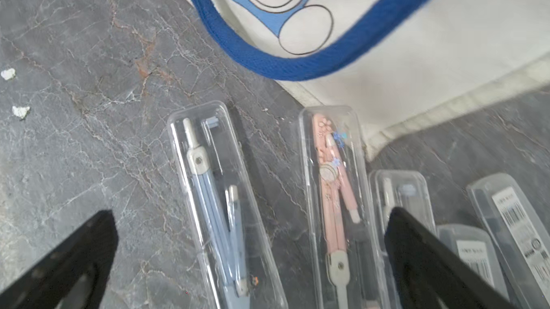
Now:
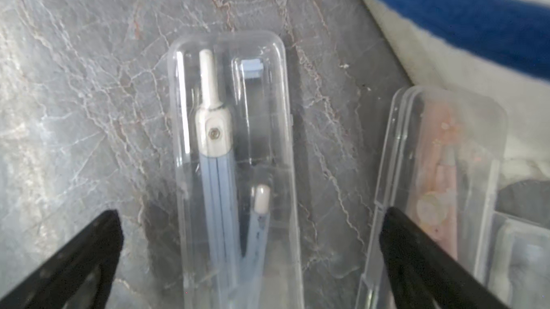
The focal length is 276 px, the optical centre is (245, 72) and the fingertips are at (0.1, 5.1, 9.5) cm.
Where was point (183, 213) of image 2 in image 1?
[190, 218]
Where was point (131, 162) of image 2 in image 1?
[154, 193]
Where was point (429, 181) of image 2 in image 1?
[323, 156]
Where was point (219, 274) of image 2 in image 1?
[218, 250]
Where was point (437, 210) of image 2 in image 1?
[331, 171]
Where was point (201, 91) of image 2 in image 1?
[187, 141]
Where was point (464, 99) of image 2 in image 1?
[328, 107]
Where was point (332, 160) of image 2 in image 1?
[272, 164]
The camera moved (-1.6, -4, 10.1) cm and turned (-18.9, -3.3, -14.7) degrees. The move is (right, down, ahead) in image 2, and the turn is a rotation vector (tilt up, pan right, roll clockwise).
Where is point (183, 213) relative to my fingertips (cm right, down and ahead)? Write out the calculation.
In image 1: (190, 218)
Lens distortion: small
Corrected for the turn = (190, 218) rotated by (18.9, 3.3, 14.7) degrees = (190, 101)
Disparity in y = 101 - 213 = -112 px
Pixels from centre = 101 - 72 = 29 px
Depth = (focal length * move down - pixels from centre * move ahead) / disparity = (276 * (-4) - 29 * 10.1) / (-112) = (-1104 - 292.9) / (-112) = -1396.9 / (-112) = 12.5 cm
Right of the camera ≈ -2.8 cm
Down from the camera ≈ 5.9 cm
Offset = (right, down, depth) - fingertips = (-2.8, 5.9, 12.5) - (0.1, 5.1, 9.5) = (-2.9, 0.8, 3.0) cm
Is that point where the fingertips would close? no
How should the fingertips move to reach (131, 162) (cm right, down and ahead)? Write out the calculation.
In image 1: (154, 193)
Lens distortion: small
Corrected for the turn = (154, 193) rotated by (18.9, 3.3, 14.7) degrees = (163, 73)
Disparity in y = 73 - 162 = -89 px
Pixels from centre = 73 - 72 = 1 px
Depth = (focal length * move down - pixels from centre * move ahead) / disparity = (276 * (-4) - 1 * 10.1) / (-89) = (-1104 - 10.1) / (-89) = -1114.1 / (-89) = 12.5 cm
Right of the camera ≈ -5.2 cm
Down from the camera ≈ 3.8 cm
Offset = (right, down, depth) - fingertips = (-5.2, 3.8, 12.5) - (0.1, 5.1, 9.5) = (-5.3, -1.3, 3.0) cm
Is that point where the fingertips would close? no
